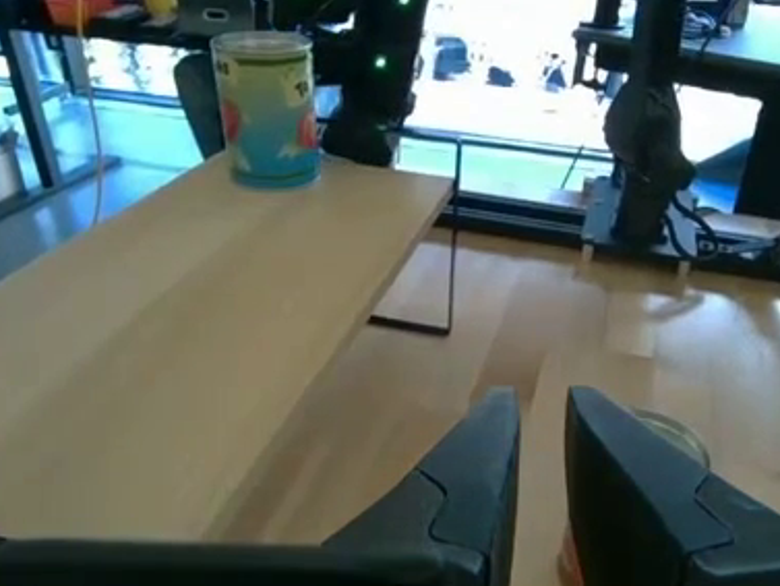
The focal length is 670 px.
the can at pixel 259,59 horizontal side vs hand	Left.
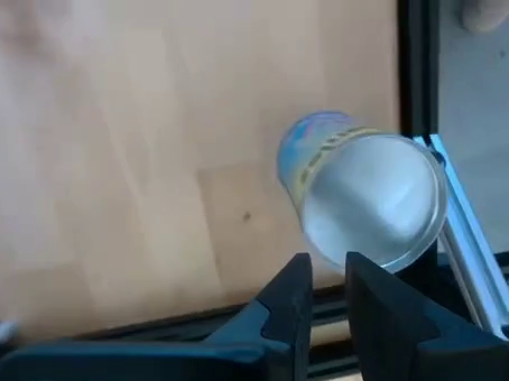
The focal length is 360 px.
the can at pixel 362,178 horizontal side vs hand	Right.
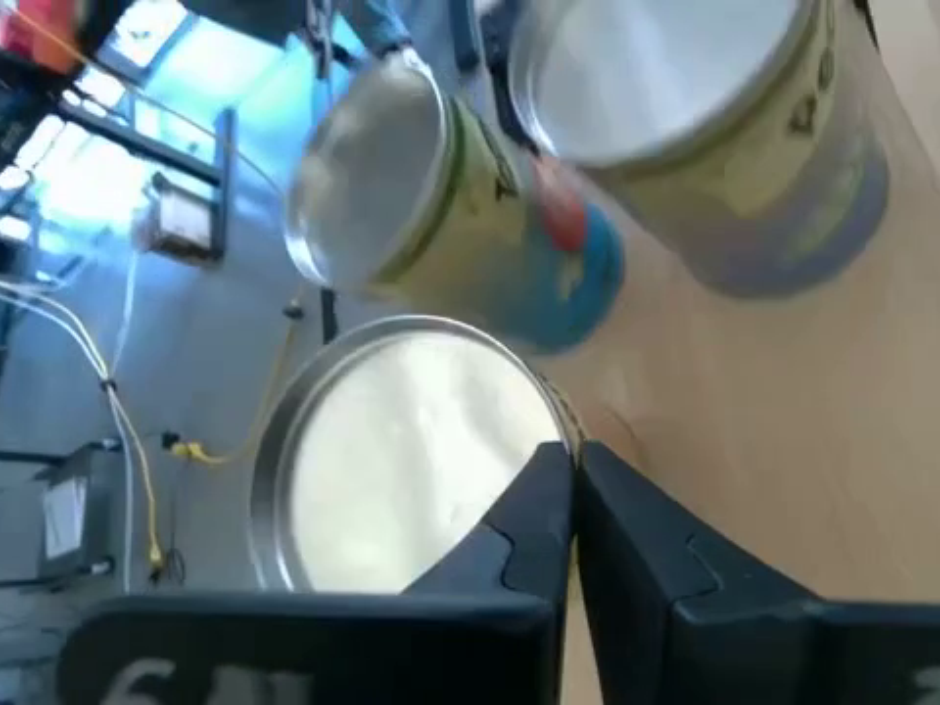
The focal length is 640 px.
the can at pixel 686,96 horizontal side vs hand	Right.
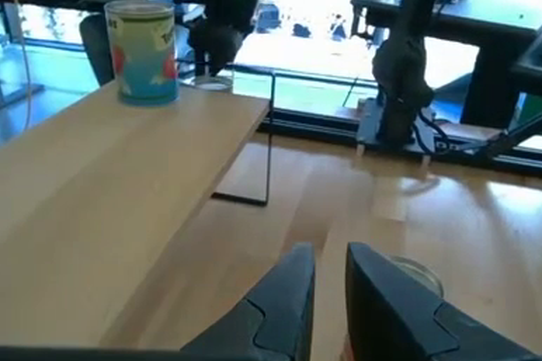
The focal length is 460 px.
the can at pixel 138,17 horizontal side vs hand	Left.
